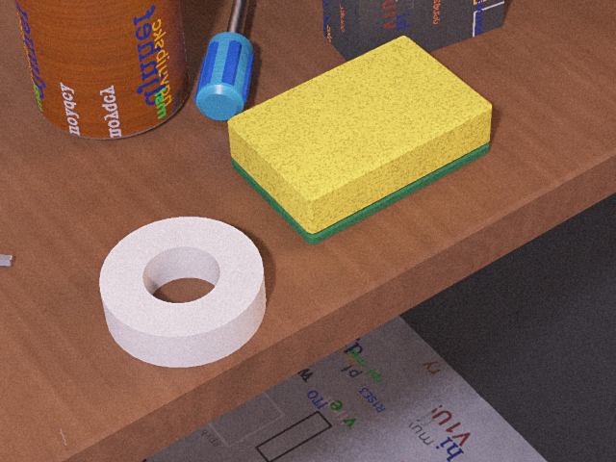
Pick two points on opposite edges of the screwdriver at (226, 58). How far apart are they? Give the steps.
True size: about 2.3 cm
Opposite edges: (206, 54), (253, 65)
Apparent size = sqrt((253 - 206)^2 + (65 - 54)^2) = 48 px
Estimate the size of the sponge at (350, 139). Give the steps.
True size: about 10.5 cm
Opposite edges: (256, 190), (462, 81)
Apparent size = sqrt((462 - 256)^2 + (190 - 81)^2) = 233 px
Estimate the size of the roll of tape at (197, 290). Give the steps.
True size: about 6.5 cm
Opposite edges: (103, 302), (264, 282)
Apparent size = sqrt((264 - 103)^2 + (302 - 282)^2) = 162 px
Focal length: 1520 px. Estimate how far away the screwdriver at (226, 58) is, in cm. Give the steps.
Depth = focal length * true size / apparent size = 1520 * 2.3 / 48 = 72.8 cm
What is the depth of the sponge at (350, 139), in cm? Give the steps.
Depth = focal length * true size / apparent size = 1520 * 10.5 / 233 = 68.5 cm
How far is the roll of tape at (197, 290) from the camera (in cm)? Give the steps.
Depth = focal length * true size / apparent size = 1520 * 6.5 / 162 = 61.0 cm
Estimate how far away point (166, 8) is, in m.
0.68
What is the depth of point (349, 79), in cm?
69.2
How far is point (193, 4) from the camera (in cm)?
78.5
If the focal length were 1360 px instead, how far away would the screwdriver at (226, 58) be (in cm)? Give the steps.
Depth = focal length * true size / apparent size = 1360 * 2.3 / 48 = 65.2 cm
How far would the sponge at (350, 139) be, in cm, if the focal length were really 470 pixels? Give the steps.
Depth = focal length * true size / apparent size = 470 * 10.5 / 233 = 21.2 cm
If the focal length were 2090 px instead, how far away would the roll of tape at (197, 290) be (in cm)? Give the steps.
Depth = focal length * true size / apparent size = 2090 * 6.5 / 162 = 83.9 cm
